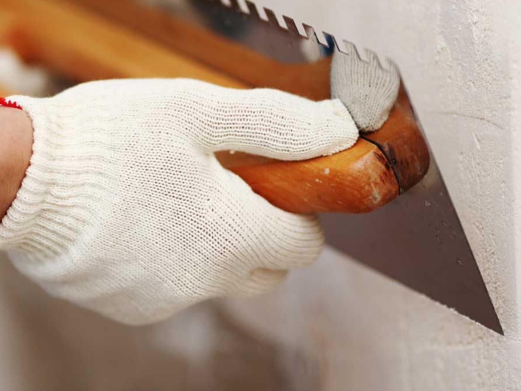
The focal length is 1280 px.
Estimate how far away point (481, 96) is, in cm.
50.2
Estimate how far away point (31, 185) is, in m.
0.46
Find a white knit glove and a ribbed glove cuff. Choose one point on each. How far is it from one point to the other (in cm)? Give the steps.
White knit glove: at (160, 195), depth ≈ 48.1 cm
Ribbed glove cuff: at (38, 191), depth ≈ 46.1 cm
Offset in the image plane ≈ 4.4 cm
Depth offset = 48.1 − 46.1 = 2.0 cm
Distance = √(offset in the image plane² + depth offset²) = √(4.4² + 2.0²) = 4.8 cm
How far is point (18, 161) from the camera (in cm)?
45.6
